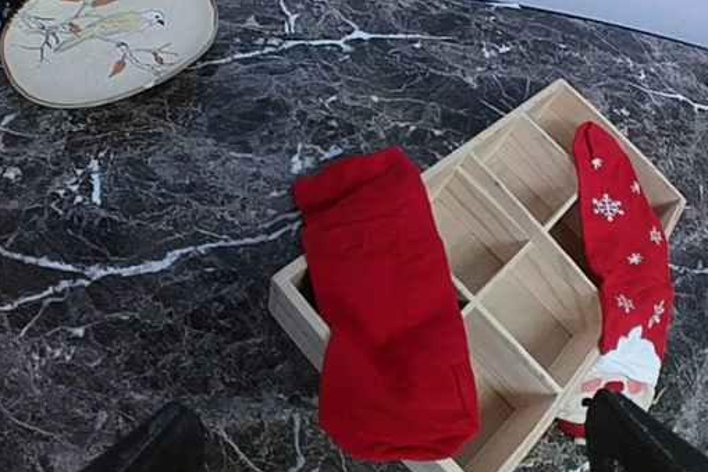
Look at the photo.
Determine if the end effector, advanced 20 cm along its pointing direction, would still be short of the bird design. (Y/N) Y
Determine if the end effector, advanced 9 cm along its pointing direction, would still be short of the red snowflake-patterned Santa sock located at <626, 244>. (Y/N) Y
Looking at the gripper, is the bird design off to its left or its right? left
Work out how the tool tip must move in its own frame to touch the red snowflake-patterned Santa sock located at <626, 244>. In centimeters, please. 16.9 cm right; 8.4 cm down; 20.1 cm forward
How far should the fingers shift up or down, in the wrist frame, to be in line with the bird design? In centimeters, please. 5.9 cm up
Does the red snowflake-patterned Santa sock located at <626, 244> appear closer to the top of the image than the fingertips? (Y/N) Y
